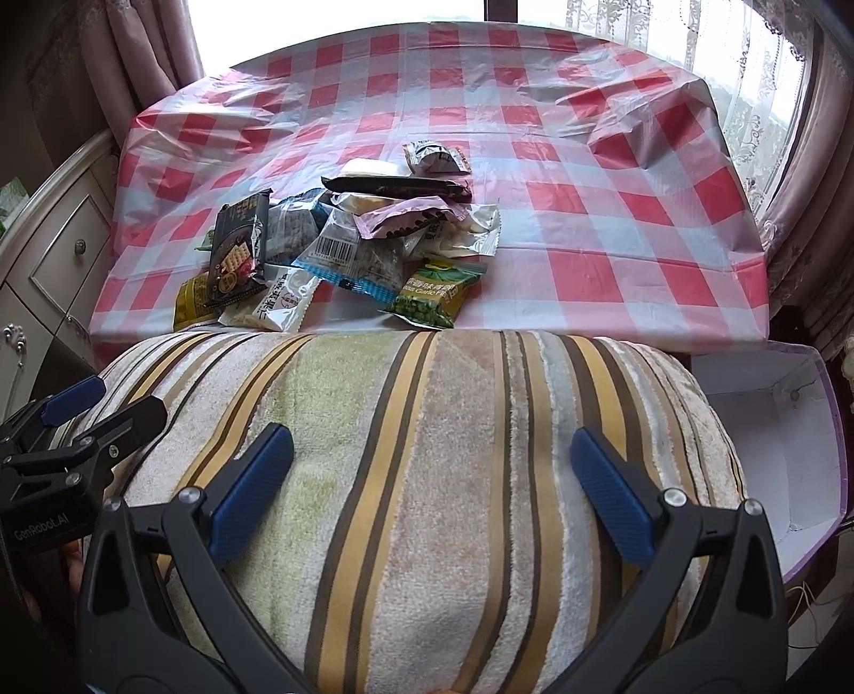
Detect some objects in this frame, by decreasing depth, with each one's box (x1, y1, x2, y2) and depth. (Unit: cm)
- red checkered tablecloth: [91, 23, 768, 354]; 33.9 cm
- white snack packet: [337, 158, 410, 177]; 31.9 cm
- white snack packet: [403, 140, 471, 176]; 31.4 cm
- clear blue snack packet: [266, 188, 333, 265]; 25.4 cm
- white snack packet: [405, 204, 501, 259]; 24.1 cm
- white snack packet: [332, 193, 398, 216]; 24.0 cm
- yellow snack packet: [173, 272, 218, 332]; 23.2 cm
- black snack packet: [207, 189, 272, 308]; 22.9 cm
- pink snack packet: [354, 196, 468, 239]; 22.8 cm
- white snack packet: [219, 267, 320, 333]; 22.4 cm
- clear blue snack packet: [292, 208, 405, 304]; 21.5 cm
- green snack packet: [385, 257, 487, 329]; 21.0 cm
- striped cushion: [62, 330, 745, 694]; 8.2 cm

